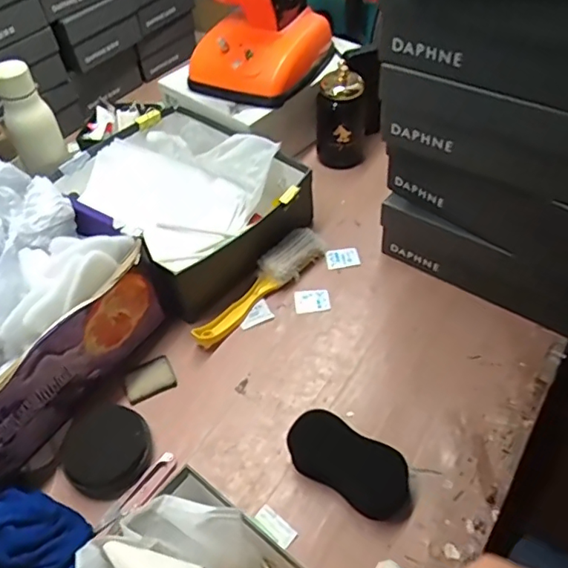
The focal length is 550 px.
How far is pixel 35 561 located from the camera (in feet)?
1.672

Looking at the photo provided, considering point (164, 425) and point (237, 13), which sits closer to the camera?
point (164, 425)

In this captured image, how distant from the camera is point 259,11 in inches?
31.95

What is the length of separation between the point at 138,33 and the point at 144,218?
0.446 metres

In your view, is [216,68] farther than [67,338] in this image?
Yes

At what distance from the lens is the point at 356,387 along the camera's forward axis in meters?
0.641

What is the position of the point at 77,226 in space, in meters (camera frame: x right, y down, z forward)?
(-0.246, -0.069, 0.650)

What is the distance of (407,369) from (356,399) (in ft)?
0.253

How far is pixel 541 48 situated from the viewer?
0.471 metres

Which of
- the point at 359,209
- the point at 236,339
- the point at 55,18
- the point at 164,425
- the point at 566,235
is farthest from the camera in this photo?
the point at 55,18

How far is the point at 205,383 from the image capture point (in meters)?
0.656

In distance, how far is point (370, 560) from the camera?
52.0 centimetres

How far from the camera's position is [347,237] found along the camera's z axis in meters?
0.814

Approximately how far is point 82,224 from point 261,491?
1.206ft

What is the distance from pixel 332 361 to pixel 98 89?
27.94 inches

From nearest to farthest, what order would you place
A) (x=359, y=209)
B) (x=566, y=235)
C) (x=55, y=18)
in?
1. (x=566, y=235)
2. (x=359, y=209)
3. (x=55, y=18)

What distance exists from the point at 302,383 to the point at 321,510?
149 millimetres

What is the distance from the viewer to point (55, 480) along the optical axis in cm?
58.3

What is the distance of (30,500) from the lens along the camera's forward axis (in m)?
0.538

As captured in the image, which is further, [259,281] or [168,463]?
[259,281]

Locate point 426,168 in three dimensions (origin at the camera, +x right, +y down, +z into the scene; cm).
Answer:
(16.4, -13.3, 62.8)

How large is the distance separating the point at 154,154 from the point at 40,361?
39.7cm

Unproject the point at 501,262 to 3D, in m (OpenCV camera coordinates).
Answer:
(0.259, -0.026, 0.649)
